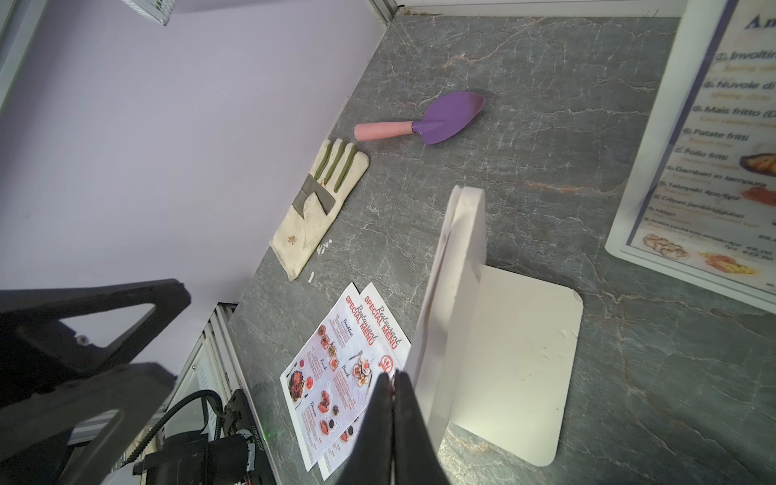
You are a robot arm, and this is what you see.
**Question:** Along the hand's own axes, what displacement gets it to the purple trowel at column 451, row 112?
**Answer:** Go 8.2 cm right, 6.2 cm up and 35.0 cm forward.

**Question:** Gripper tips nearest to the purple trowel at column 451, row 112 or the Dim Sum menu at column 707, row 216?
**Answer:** That would be the Dim Sum menu.

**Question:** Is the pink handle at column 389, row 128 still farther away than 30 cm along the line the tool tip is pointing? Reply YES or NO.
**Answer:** YES

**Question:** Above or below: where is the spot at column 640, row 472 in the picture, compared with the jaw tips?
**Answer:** In the picture, the spot at column 640, row 472 is below the jaw tips.

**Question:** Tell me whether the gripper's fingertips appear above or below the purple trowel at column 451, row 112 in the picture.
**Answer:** The gripper's fingertips appear below the purple trowel at column 451, row 112 in the picture.

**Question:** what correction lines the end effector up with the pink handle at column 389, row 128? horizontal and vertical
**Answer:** Adjust 0.5 cm left and 3.7 cm up.

